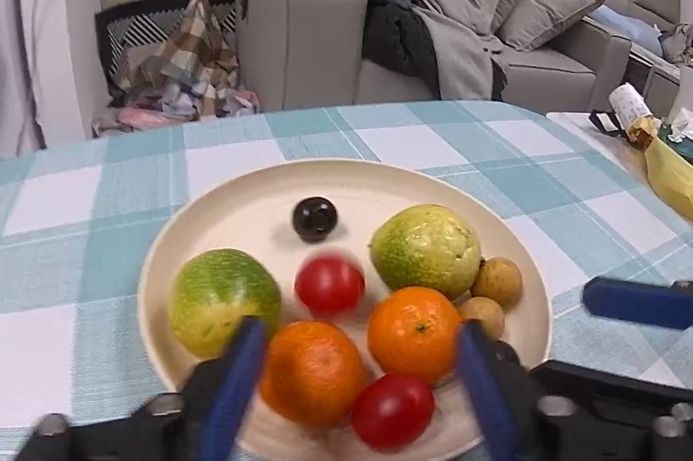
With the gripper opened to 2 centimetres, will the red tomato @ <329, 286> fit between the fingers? no
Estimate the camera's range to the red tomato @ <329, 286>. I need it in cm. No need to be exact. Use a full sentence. The distance from the camera to the red tomato @ <329, 286> is 17 centimetres.
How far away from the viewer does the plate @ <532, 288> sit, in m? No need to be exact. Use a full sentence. The plate @ <532, 288> has a depth from the camera of 0.19 metres.
